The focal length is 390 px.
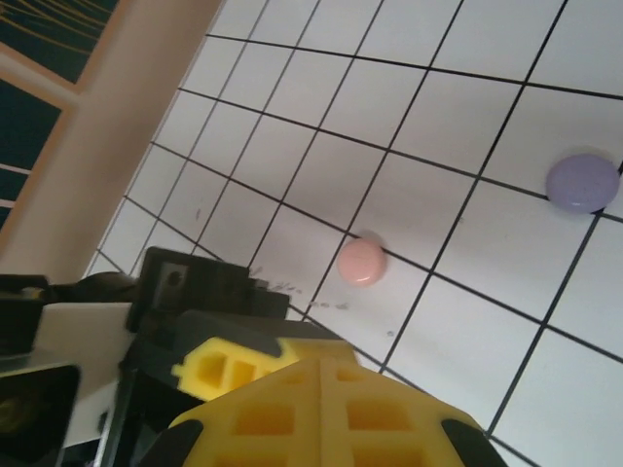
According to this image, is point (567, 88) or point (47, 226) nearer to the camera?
point (567, 88)

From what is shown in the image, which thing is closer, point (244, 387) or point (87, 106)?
point (244, 387)

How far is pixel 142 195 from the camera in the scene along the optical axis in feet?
2.01

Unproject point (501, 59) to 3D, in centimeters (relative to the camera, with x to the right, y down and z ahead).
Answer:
(19.0, -17.7, 37.9)

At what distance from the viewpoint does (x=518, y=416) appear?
301mm

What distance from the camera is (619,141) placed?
314 millimetres

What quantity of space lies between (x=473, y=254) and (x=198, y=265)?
272 millimetres

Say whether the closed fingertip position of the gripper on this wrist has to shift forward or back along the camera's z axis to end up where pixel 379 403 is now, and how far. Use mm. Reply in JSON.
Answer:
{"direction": "back", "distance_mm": 23}

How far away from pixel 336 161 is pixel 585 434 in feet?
1.09

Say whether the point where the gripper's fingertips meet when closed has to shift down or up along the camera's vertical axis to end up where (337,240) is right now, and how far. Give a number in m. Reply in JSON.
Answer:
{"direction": "up", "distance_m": 0.031}

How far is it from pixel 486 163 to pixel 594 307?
0.15 metres

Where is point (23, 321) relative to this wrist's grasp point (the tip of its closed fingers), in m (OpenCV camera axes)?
(-0.085, -0.010, 0.017)

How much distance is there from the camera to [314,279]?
42.1 centimetres

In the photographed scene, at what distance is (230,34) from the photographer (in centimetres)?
60.4

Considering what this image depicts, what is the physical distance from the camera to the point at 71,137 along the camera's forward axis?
0.60m

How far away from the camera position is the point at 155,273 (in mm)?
149

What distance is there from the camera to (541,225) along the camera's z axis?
0.33 metres

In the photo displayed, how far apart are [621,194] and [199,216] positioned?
0.47 metres

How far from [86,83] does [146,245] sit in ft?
0.89

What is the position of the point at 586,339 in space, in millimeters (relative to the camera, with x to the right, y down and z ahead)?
(212, 78, 293)

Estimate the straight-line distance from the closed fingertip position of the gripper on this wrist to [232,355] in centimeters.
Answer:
3.7

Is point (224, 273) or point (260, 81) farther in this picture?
point (260, 81)

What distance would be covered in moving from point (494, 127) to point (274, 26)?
0.36 meters

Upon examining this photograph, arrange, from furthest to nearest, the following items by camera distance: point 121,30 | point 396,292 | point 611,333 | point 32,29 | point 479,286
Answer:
point 121,30 > point 32,29 > point 396,292 > point 479,286 > point 611,333

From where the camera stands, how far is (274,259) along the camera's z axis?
1.492ft

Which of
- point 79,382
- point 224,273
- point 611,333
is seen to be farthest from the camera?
point 611,333

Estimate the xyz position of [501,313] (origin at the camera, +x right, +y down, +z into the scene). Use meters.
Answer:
(0.162, 0.065, 0.325)
